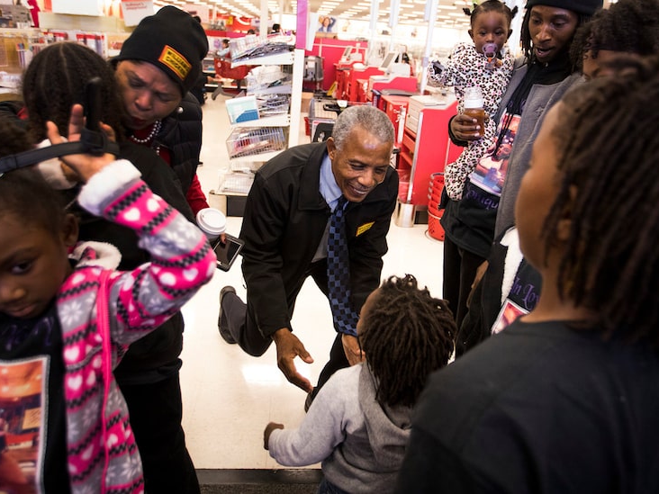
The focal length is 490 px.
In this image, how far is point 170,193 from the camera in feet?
4.08

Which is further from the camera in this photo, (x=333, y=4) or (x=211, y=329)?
(x=333, y=4)

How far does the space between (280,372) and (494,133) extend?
1614 mm

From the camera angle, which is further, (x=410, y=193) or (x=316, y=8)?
(x=316, y=8)

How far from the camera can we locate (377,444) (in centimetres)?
122

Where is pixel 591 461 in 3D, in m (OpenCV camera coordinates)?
(0.29, 0.24, 0.53)

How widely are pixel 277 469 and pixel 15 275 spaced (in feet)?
4.73

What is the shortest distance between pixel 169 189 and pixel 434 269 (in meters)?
3.10

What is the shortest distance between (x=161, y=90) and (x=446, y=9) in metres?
31.7

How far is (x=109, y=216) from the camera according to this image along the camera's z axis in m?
0.88

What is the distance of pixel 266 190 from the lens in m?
1.99

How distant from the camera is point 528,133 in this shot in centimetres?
150

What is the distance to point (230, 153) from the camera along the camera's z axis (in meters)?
4.78

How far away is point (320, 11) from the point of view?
44.8 metres

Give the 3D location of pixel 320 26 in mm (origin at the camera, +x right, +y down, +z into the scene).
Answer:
(-394, -10336, 22856)

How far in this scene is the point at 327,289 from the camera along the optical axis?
2428 millimetres

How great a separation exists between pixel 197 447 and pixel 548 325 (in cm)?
190

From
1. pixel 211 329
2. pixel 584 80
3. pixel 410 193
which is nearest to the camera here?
pixel 584 80

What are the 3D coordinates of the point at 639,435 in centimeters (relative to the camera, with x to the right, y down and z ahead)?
(35, 21, 55)

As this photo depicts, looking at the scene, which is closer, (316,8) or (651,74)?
(651,74)

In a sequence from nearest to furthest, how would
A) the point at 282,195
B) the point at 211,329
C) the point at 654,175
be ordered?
1. the point at 654,175
2. the point at 282,195
3. the point at 211,329

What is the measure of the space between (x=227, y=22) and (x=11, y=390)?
26.2 m

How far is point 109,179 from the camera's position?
2.78 feet
